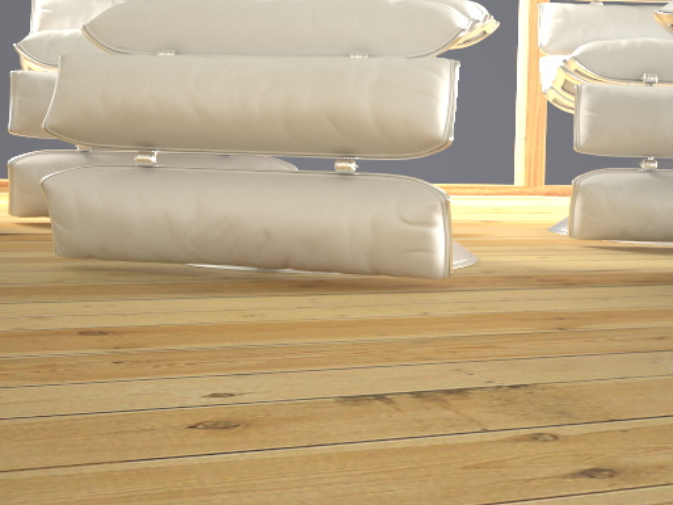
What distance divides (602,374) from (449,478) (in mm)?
351

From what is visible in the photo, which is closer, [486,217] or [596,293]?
[596,293]

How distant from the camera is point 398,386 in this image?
947 millimetres

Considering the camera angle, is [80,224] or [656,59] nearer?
[80,224]

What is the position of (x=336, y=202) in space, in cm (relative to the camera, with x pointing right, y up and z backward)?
(0, 6, -149)

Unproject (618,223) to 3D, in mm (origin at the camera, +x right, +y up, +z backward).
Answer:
(511, 53, -2110)

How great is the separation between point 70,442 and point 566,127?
11.2 ft

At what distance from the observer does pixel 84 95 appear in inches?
61.3

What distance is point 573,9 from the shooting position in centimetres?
266

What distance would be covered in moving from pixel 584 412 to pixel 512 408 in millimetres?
53

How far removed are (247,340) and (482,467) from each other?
438mm

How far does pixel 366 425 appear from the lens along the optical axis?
82 centimetres

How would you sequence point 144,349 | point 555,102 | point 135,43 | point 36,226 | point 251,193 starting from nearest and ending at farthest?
point 144,349 → point 251,193 → point 135,43 → point 36,226 → point 555,102

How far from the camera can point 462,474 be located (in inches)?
28.1

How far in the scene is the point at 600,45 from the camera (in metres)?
2.16

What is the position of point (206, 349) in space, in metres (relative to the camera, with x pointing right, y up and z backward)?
(-0.12, -0.09, -1.08)

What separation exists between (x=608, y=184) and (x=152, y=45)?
90cm

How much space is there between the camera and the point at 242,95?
151 centimetres

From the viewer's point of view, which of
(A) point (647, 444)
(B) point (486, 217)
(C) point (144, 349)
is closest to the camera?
(A) point (647, 444)

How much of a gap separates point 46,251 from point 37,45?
2.06 ft

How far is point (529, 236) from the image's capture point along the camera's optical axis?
2.34 meters

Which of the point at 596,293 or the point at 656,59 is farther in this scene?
the point at 656,59

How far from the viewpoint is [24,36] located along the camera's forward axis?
3.28m
